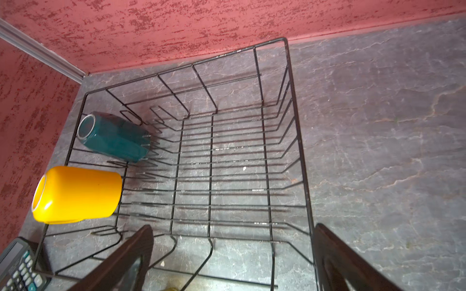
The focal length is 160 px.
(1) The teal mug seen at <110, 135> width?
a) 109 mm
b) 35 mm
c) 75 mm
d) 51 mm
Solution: c
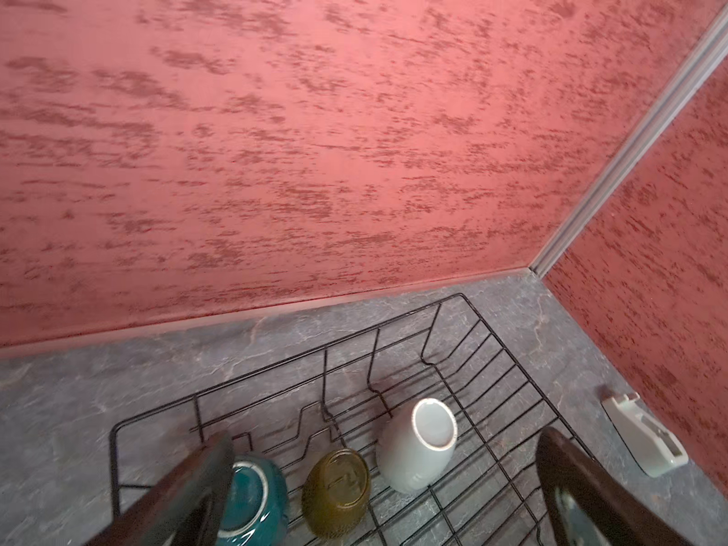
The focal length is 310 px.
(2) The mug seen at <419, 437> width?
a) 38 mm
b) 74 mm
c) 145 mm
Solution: b
